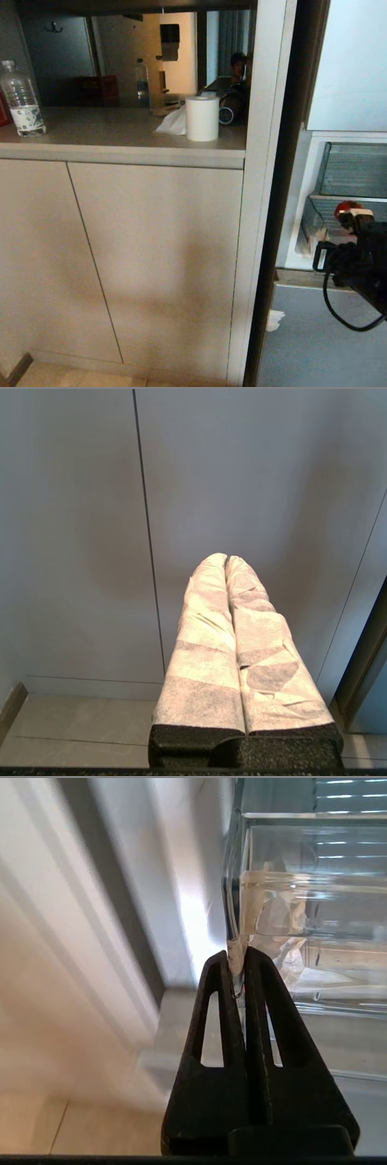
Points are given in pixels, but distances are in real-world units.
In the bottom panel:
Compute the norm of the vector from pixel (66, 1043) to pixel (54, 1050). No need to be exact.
My estimate is 2 inches.
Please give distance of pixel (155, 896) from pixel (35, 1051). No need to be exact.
Best guess: 18 inches.
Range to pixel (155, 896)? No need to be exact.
That's 9 inches.
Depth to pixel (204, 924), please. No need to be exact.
The depth is 9 inches.
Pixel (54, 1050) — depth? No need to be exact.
Somewhere near 21 inches.
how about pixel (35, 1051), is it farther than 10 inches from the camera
yes
